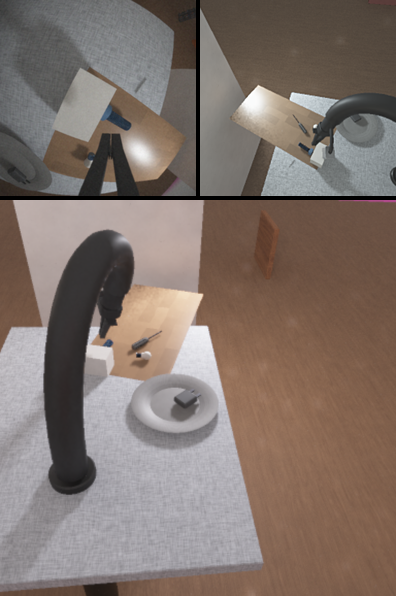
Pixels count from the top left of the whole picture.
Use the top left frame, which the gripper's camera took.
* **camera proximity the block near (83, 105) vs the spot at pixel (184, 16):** block near (83, 105)
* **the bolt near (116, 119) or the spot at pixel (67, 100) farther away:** bolt near (116, 119)
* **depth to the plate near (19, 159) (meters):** 0.16
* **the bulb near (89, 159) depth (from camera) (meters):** 0.19
